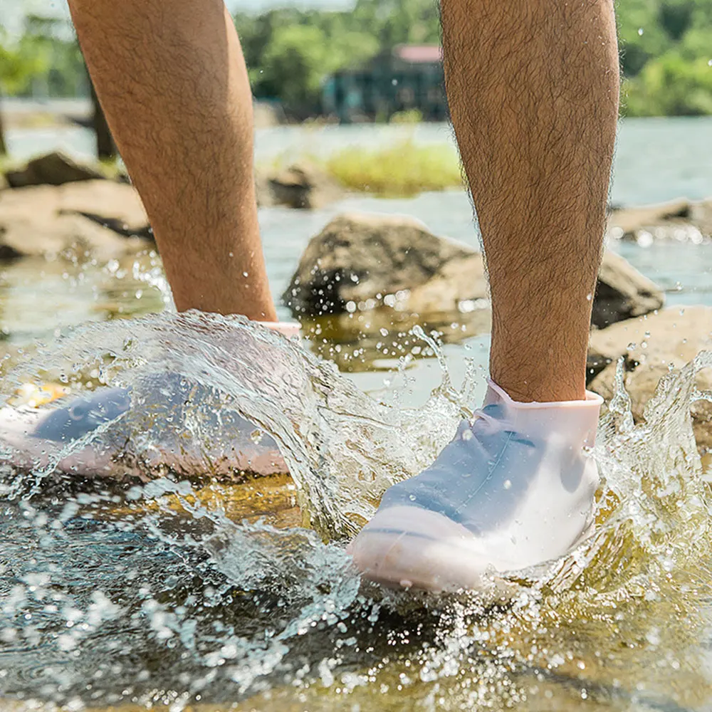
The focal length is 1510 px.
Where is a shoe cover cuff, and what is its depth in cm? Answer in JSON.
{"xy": [552, 416], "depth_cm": 125.3}
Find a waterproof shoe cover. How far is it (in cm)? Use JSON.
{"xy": [488, 499], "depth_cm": 123.2}
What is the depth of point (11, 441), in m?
1.52
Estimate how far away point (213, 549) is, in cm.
127.1
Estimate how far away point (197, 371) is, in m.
1.44
